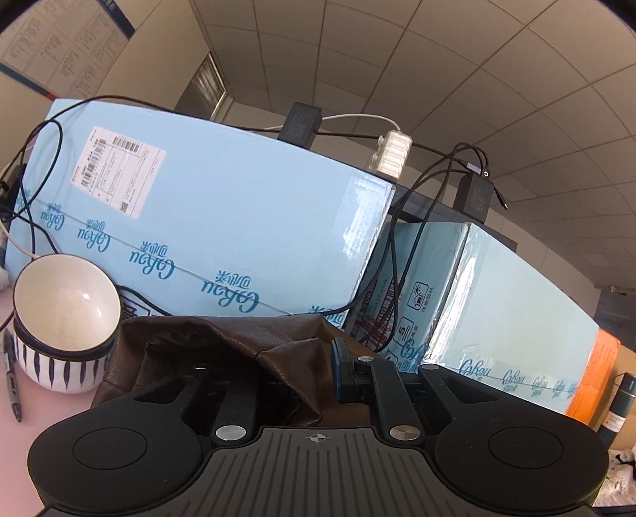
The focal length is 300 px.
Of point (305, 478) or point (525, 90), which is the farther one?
point (525, 90)

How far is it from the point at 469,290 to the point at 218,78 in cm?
380.6

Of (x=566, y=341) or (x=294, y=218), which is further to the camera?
(x=566, y=341)

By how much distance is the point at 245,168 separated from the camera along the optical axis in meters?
0.241

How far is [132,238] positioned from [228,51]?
3166 mm

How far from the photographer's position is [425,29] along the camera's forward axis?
53.87 inches

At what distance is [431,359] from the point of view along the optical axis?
0.839 feet

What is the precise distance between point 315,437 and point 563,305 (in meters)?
0.419

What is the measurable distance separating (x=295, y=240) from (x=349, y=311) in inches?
3.20

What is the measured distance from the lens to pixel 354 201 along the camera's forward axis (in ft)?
0.799

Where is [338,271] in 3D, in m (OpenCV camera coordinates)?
(0.015, -0.002, 0.247)

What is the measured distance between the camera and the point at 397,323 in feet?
0.992

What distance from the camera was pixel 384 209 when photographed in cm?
24.5

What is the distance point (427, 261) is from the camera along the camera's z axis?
0.288 metres

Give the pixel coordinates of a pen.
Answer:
(12, 386)

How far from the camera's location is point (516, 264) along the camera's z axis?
270 mm

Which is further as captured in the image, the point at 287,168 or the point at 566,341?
the point at 566,341

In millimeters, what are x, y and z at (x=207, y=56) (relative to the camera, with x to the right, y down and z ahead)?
(-1200, -2314, 2379)
